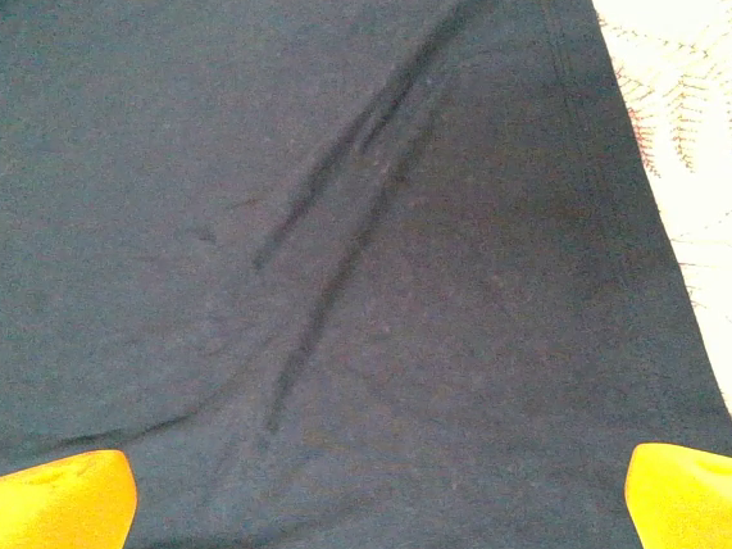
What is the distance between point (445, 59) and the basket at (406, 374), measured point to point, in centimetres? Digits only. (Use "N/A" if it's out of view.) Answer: N/A
Give a pixel on the flat navy cloth, and its distance along the optical axis in centimetres. (Use "N/A" if it's out of view.) Answer: (345, 255), 26.1 cm
How much distance separates the camera from point (260, 327), in centimetres? Digits only. Answer: 27.3
